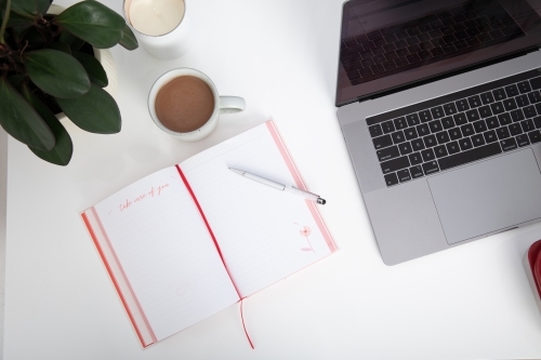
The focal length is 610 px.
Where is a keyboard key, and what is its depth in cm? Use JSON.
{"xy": [470, 156], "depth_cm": 85.7}
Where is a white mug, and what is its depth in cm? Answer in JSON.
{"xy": [215, 112], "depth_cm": 80.9}
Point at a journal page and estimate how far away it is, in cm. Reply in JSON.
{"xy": [166, 253], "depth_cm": 83.7}
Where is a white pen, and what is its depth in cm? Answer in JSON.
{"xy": [280, 186], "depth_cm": 83.7}
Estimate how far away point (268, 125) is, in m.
0.867
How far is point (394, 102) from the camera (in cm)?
87.2
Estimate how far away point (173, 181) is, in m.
0.842
